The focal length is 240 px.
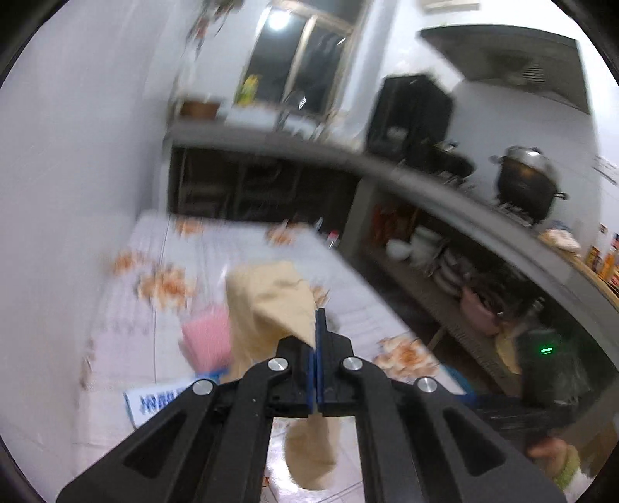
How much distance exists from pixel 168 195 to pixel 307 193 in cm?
89.5

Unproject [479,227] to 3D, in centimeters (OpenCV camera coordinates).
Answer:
(53.1, -10.3, 60.6)

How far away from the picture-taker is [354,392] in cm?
6.9

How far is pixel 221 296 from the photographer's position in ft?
1.348

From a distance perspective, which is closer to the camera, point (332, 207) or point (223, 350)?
point (223, 350)

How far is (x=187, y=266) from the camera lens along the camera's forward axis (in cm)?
45.5

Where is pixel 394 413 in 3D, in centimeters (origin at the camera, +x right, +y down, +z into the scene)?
(2.4, 4.3, 5.4)

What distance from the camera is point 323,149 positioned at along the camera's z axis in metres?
1.123

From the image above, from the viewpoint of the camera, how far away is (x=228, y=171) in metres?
1.356

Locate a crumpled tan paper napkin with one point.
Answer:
(267, 305)

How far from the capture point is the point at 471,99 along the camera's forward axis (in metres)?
0.941

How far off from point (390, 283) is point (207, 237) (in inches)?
47.31

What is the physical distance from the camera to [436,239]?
3.257 feet

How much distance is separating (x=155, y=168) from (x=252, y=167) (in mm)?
654

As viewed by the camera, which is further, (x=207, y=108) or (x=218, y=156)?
(x=218, y=156)

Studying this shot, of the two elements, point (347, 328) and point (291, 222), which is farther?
point (291, 222)

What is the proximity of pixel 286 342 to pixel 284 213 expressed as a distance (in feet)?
4.908

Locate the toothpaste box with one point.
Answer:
(162,402)

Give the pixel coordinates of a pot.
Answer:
(528, 178)

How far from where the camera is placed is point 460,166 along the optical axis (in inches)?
34.13

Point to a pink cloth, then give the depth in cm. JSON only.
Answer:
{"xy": [206, 341], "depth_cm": 27.1}
